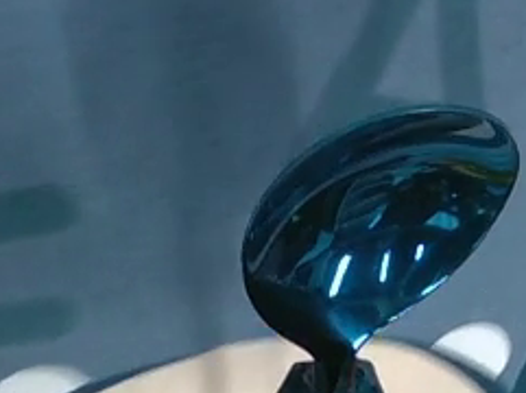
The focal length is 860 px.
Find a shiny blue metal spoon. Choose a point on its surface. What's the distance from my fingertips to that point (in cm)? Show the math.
Where the fingertips would meet: at (328, 369), depth ≈ 14.9 cm
Shiny blue metal spoon: at (391, 201), depth ≈ 12.6 cm
Forward = object depth − fingertip depth = 12.6 − 14.9 = -2.3 cm
Right of the fingertips ≈ 0.9 cm
Down from the fingertips ≈ -2.8 cm
Total distance = √(forward² + right² + down²) = √((-2.3)² + 0.9² + (-2.8)²) = 3.7 cm
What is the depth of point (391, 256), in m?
0.129
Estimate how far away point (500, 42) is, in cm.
17.1
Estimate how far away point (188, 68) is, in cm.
14.6
